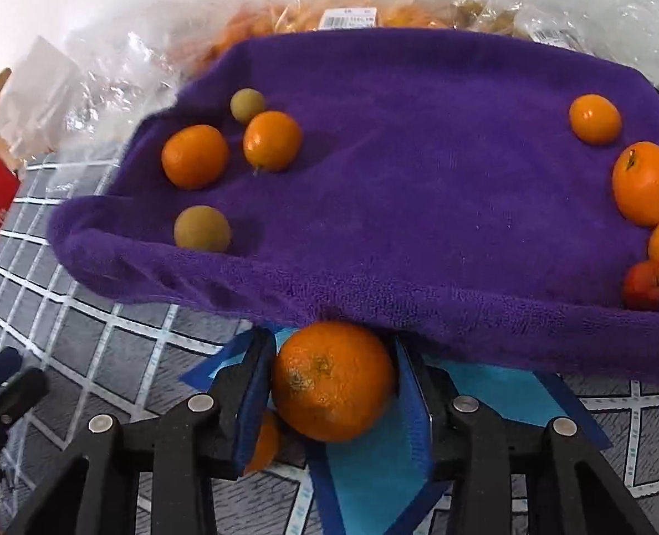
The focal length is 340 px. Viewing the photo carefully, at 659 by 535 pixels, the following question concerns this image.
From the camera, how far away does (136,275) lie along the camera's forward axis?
137 mm

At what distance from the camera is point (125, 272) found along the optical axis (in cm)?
13.6

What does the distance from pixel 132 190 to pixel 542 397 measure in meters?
0.216

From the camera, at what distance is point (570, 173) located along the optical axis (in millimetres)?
144

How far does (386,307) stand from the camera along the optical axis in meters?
0.099

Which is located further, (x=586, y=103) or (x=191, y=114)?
(x=191, y=114)

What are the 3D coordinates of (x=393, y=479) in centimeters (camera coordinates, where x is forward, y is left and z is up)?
(10.1, -2.2, -7.4)

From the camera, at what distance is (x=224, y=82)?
21.4cm

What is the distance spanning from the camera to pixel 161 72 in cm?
24.2

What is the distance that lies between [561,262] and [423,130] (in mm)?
105

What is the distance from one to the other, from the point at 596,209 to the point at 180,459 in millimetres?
191

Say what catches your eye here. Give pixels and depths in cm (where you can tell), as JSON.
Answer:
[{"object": "mandarin", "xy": [334, 382], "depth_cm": 9.5}, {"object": "purple towel", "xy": [437, 208], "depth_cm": 14.9}, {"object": "small red fruit", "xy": [647, 286]}, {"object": "checked tablecloth", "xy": [104, 330], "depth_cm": 15.4}, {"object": "blue star-shaped mat", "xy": [376, 485], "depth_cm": 10.1}]

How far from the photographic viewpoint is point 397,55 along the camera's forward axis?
20.6cm

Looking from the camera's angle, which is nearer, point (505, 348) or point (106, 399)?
point (505, 348)

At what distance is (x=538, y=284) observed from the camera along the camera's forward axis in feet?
0.395

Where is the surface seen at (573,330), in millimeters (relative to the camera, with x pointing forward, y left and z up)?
(82, -73, -20)

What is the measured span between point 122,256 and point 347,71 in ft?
0.639
